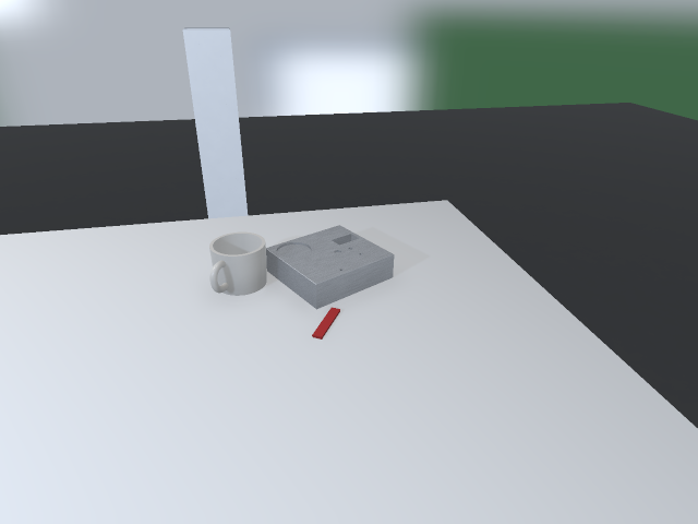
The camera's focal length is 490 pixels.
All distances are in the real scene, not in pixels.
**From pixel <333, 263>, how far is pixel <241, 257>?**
About 12.9 cm

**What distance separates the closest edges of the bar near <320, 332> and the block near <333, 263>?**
About 1.3 cm

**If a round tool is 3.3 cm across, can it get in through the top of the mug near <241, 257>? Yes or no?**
Yes

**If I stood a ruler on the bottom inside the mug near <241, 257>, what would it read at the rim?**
About 5.9 cm

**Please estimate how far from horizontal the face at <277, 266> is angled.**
About 90°

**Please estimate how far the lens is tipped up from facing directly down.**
About 62°

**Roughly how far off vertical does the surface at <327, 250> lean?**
About 90°

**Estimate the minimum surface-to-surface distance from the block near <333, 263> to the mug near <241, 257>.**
About 0.8 cm

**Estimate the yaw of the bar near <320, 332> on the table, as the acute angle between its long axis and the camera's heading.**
About 19°

